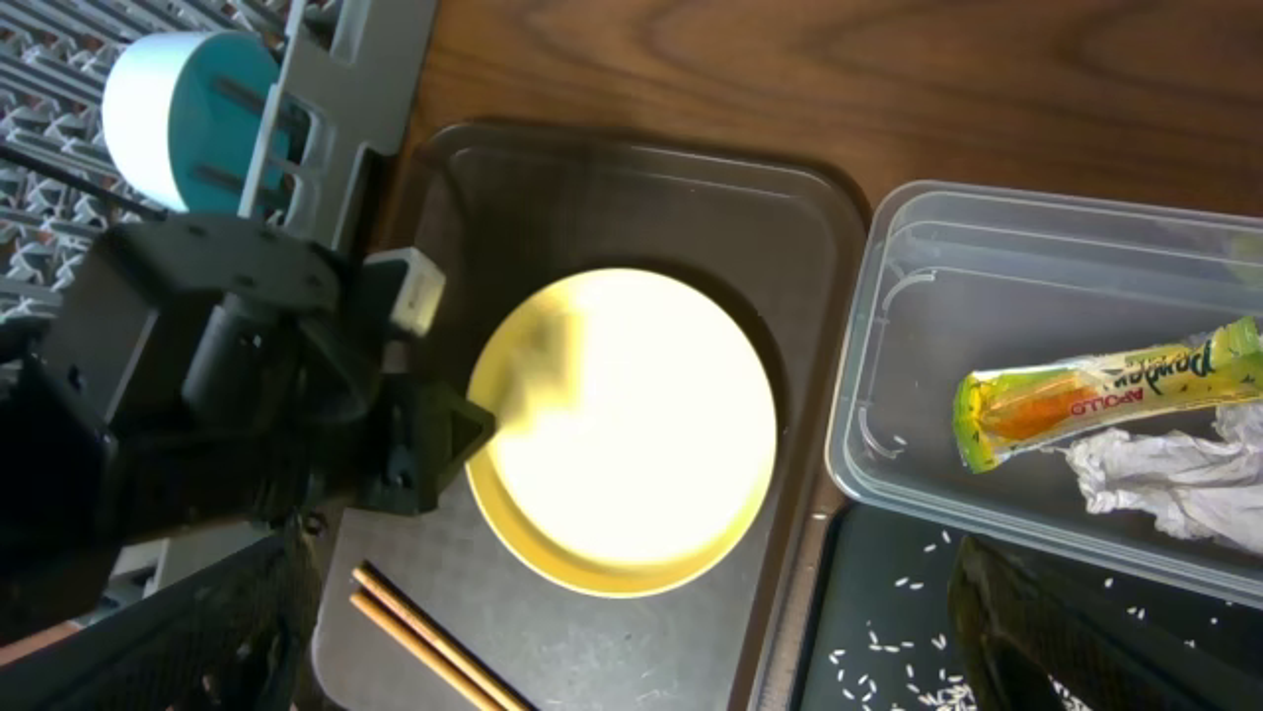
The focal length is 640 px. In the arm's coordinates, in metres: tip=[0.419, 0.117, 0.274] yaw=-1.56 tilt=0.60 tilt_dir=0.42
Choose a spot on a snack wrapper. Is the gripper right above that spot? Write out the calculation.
Snack wrapper: at (1023, 405)
Spot straight below the gripper: (757, 473)
Error right in the picture ≈ 0.128 m
Error up in the picture ≈ 0.037 m
Picture right, in the arm's axes = (cos(yaw), sin(yaw)) = (cos(-1.56), sin(-1.56)) = (0.011, -1.000)
Picture up, in the arm's axes = (-sin(yaw), cos(yaw)) = (1.000, 0.011)
Move = error right * picture right + error up * picture up = 0.128 * (0.011, -1.000) + 0.037 * (1.000, 0.011) = (0.038, -0.128) m
Target = tip + move = (0.419, 0.117) + (0.038, -0.128) = (0.457, -0.011) m
Length of the move = sqrt(0.038^2 + (-0.128)^2) = 0.134 m
Lined up (within 0.02 m)? 0.134 >= 0.02, so no
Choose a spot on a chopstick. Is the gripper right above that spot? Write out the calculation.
Chopstick: at (409, 621)
Spot straight below the gripper: (757, 473)
Error right in the picture ≈ -0.221 m
Error up in the picture ≈ -0.100 m
Picture right, in the arm's axes = (cos(yaw), sin(yaw)) = (cos(-1.56), sin(-1.56)) = (0.011, -1.000)
Picture up, in the arm's axes = (-sin(yaw), cos(yaw)) = (1.000, 0.011)
Move = error right * picture right + error up * picture up = -0.221 * (0.011, -1.000) + (-0.100) * (1.000, 0.011) = (-0.102, 0.220) m
Target = tip + move = (0.419, 0.117) + (-0.102, 0.220) = (0.317, 0.337) m
Length of the move = sqrt((-0.102)^2 + 0.220^2) = 0.242 m
Lined up (within 0.02 m)? 0.242 >= 0.02, so no
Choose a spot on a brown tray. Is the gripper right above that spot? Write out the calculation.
Brown tray: at (549, 204)
Spot straight below the gripper: (757, 473)
Error right in the picture ≈ -0.128 m
Error up in the picture ≈ 0.168 m
Picture right, in the arm's axes = (cos(yaw), sin(yaw)) = (cos(-1.56), sin(-1.56)) = (0.011, -1.000)
Picture up, in the arm's axes = (-sin(yaw), cos(yaw)) = (1.000, 0.011)
Move = error right * picture right + error up * picture up = -0.128 * (0.011, -1.000) + 0.168 * (1.000, 0.011) = (0.167, 0.130) m
Target = tip + move = (0.419, 0.117) + (0.167, 0.130) = (0.586, 0.247) m
Length of the move = sqrt(0.167^2 + 0.130^2) = 0.212 m
Lined up (within 0.02 m)? 0.212 >= 0.02, so no
